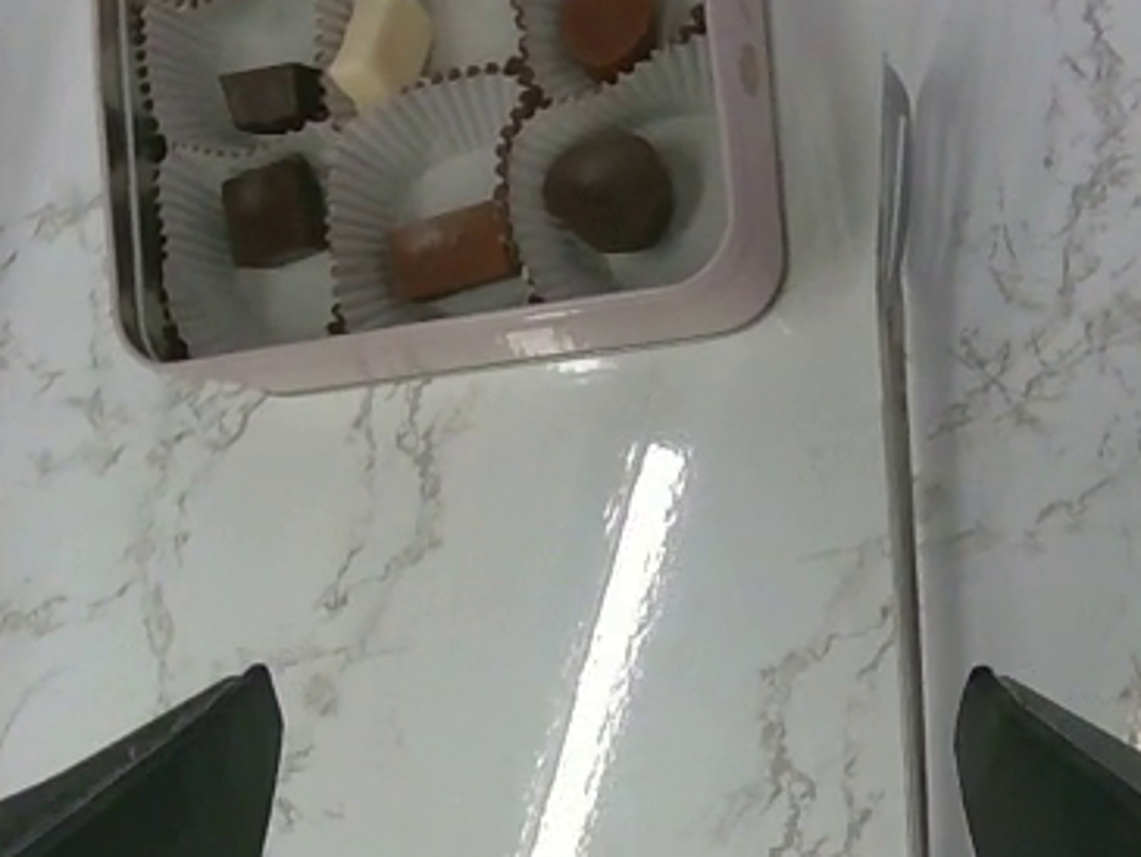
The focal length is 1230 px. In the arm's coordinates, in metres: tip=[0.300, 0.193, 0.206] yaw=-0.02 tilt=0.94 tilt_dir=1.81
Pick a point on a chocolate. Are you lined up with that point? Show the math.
Chocolate: pixel (611, 192)
Going straight down, the gripper lands at: (856, 637)
Offset right in the image ≈ -0.058 m
Offset up in the image ≈ 0.119 m
Image right, in the arm's axes = (cos(yaw), sin(yaw)) = (cos(-0.02), sin(-0.02)) = (1.000, -0.020)
Image up, in the arm's axes = (-sin(yaw), cos(yaw)) = (0.020, 1.000)
Move = offset right × image right + offset up × image up = -0.058 × (1.000, -0.020) + 0.119 × (0.020, 1.000) = (-0.056, 0.120) m
New position = tip + move = (0.300, 0.193) + (-0.056, 0.120) = (0.244, 0.313) m
Distance to move = √((-0.056)² + 0.120²) = 0.132 m
Lined up (within 0.02 m)? 0.132 ≥ 0.02, so no
